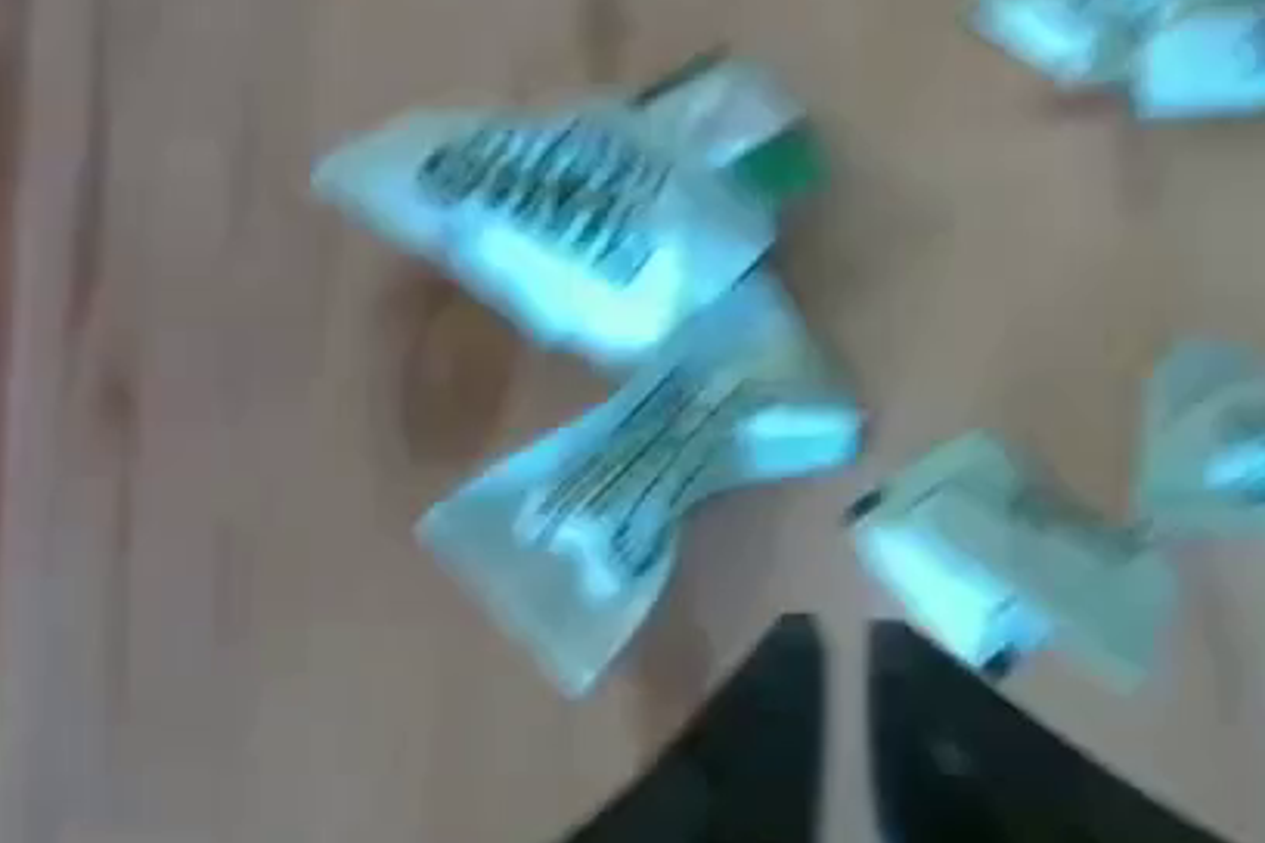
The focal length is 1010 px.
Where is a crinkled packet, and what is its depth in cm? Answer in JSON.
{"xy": [733, 413], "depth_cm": 14.7}
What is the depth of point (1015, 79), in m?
0.172
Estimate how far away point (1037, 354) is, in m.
0.160
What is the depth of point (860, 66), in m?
0.170
